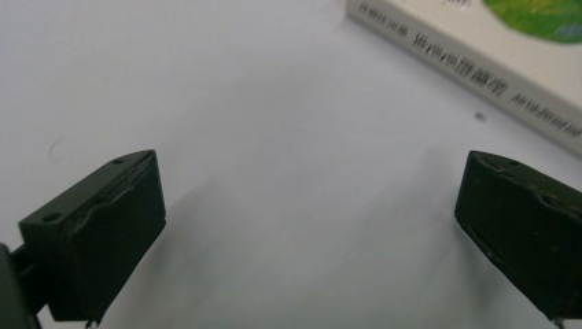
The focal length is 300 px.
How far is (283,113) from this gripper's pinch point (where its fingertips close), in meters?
0.031

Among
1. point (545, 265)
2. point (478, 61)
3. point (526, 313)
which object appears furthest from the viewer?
point (478, 61)

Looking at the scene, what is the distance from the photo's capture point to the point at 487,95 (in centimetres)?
11.4

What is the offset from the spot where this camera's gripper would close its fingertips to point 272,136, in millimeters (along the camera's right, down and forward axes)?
(-17, -18, 1)

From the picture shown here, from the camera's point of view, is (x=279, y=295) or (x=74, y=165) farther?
(x=74, y=165)

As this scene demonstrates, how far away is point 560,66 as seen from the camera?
0.337 feet

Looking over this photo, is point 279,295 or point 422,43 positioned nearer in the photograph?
point 279,295

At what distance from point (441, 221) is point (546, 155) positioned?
0.049 meters

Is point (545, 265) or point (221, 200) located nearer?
point (545, 265)

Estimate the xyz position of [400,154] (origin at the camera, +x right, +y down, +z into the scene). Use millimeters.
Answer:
(40, -4, 110)

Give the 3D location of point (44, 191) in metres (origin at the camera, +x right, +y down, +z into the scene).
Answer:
(-0.091, 0.010, 0.109)

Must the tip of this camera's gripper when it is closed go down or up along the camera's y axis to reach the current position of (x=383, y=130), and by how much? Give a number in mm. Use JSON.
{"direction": "up", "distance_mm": 20}

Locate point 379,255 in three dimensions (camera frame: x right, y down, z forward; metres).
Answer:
(0.028, 0.029, 0.096)

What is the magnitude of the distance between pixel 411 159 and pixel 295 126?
44 mm

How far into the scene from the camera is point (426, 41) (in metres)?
0.118

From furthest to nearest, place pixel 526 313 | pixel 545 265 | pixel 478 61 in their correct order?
pixel 478 61 → pixel 526 313 → pixel 545 265

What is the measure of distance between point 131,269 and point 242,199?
1.74 inches

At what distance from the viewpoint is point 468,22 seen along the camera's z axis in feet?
0.370

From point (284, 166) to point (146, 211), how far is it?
0.167ft

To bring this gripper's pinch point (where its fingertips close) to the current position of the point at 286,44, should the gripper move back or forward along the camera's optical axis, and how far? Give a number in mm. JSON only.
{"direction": "forward", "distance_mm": 19}

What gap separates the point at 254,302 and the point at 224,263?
0.015m

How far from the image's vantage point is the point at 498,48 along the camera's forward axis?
10.7 cm

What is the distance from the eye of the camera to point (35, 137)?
11.9cm

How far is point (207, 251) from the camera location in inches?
3.88

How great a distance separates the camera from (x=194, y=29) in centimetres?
13.9

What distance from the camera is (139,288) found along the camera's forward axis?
0.095 m

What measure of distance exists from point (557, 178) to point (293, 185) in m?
0.093
